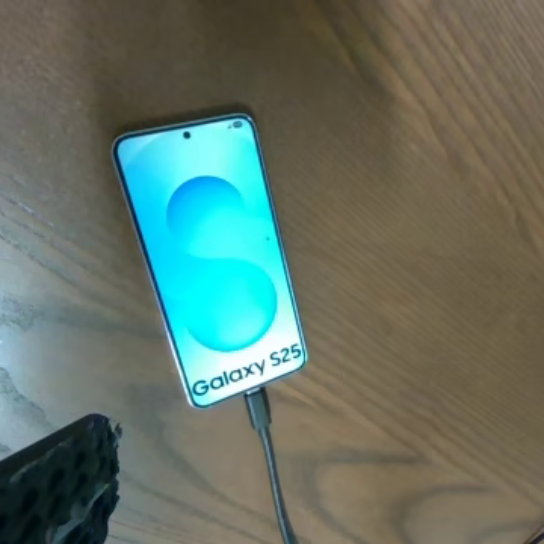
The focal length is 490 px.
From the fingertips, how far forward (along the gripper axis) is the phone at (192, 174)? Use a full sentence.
Along the tool axis, the phone at (192, 174) sits beyond the tool tip by 16.5 centimetres.
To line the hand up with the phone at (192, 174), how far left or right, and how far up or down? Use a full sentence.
To aim the arm at the phone at (192, 174), jog it 7.1 centimetres left and 1.0 centimetres up.
